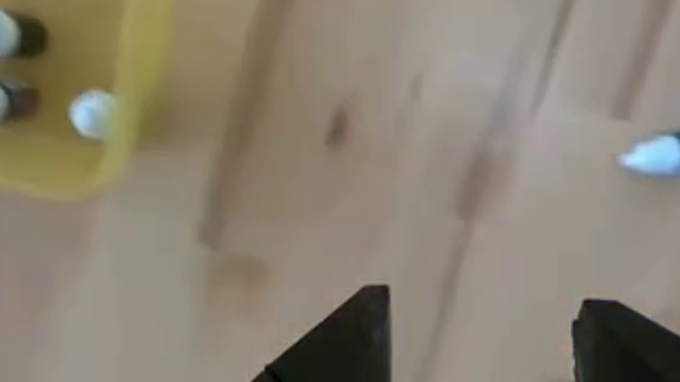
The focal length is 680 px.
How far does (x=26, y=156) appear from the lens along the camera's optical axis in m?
0.275

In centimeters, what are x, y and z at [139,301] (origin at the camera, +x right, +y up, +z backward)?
(-9.1, -5.1, -32.7)

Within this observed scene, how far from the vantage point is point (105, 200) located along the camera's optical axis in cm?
32.0

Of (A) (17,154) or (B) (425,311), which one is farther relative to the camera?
(B) (425,311)

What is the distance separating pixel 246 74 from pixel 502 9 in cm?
11.7

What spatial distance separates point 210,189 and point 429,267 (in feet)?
0.347

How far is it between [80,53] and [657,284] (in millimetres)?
285

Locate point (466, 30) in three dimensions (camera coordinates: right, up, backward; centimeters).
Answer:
(5.7, 7.2, -30.0)

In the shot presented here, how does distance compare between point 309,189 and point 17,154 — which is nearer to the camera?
point 17,154

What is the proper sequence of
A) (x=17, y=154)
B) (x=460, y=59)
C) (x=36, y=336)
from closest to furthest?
(x=17, y=154)
(x=460, y=59)
(x=36, y=336)

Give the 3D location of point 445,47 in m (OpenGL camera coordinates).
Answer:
(0.048, 0.064, -0.301)

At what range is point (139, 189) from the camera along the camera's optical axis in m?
0.319

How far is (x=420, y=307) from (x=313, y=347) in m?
0.245

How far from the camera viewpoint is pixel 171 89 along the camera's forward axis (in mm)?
312

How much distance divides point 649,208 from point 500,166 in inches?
2.97

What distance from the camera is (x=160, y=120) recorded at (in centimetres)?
31.4

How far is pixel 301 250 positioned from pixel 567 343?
136 millimetres

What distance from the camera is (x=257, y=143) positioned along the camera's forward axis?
313 millimetres

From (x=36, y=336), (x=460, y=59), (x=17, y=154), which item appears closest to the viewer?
(x=17, y=154)

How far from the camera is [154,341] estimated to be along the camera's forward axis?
1.080ft

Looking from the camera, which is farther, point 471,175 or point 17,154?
point 471,175

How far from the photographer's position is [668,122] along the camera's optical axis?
0.301m

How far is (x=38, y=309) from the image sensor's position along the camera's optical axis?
330 mm
